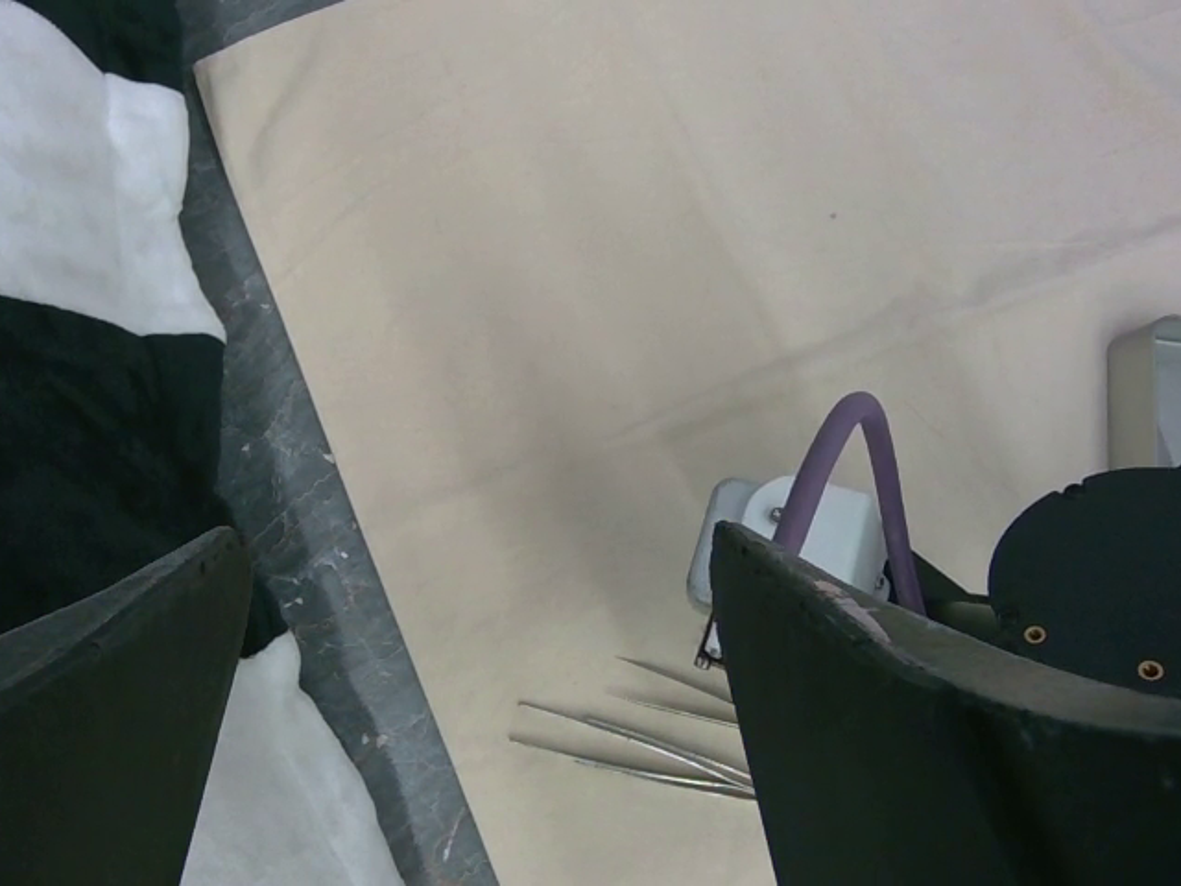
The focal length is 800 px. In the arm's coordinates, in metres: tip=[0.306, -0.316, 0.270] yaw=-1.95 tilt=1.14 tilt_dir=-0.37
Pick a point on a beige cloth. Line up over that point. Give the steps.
Beige cloth: at (633, 220)
Spot straight below the gripper: (484, 613)
Offset right in the picture ≈ 0.083 m
Offset up in the picture ≈ 0.208 m
Picture right, in the arm's axes = (cos(yaw), sin(yaw)) = (cos(-1.95), sin(-1.95)) = (-0.370, -0.929)
Picture up, in the arm's axes = (-sin(yaw), cos(yaw)) = (0.929, -0.370)
Move = offset right * picture right + offset up * picture up = 0.083 * (-0.370, -0.929) + 0.208 * (0.929, -0.370) = (0.163, -0.154) m
Target = tip + move = (0.306, -0.316) + (0.163, -0.154) = (0.469, -0.470) m
Length of the move = sqrt(0.163^2 + (-0.154)^2) = 0.224 m
Lined up before moving (within 0.02 m)? 0.224 >= 0.02, so no
